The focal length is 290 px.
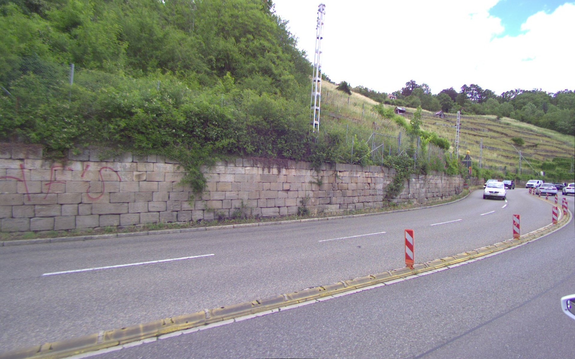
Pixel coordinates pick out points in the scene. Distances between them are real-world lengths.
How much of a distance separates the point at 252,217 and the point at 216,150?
2.64 m

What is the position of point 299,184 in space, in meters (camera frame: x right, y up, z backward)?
(0.40, -0.10, -12.22)

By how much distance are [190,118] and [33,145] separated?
411 cm

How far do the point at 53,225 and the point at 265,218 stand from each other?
242 inches

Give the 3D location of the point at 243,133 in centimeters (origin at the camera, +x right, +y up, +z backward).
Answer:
(-175, 177, -1121)

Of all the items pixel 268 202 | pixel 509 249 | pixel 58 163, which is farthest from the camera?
pixel 268 202

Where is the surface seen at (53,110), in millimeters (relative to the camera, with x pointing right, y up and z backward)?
(-6362, 1836, -7926)

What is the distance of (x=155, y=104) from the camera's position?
29.7 ft

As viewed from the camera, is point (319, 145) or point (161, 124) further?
point (319, 145)

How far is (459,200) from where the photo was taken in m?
22.0

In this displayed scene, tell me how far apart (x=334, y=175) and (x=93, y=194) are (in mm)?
9169

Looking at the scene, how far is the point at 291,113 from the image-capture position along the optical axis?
11885 mm

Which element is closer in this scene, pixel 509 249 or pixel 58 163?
pixel 509 249

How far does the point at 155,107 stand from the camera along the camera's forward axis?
924 cm

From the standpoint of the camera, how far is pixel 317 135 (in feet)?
41.9

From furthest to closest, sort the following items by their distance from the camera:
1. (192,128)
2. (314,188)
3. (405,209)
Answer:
(405,209) → (314,188) → (192,128)

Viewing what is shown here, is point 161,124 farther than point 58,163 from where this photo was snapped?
Yes

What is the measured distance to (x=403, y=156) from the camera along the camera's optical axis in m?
18.6

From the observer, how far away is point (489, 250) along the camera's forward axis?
6.62 meters

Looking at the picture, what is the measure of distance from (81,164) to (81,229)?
68.7 inches

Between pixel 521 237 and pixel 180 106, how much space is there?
1077cm

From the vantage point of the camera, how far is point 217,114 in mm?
10136

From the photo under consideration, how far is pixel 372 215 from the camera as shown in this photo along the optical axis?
1318 centimetres
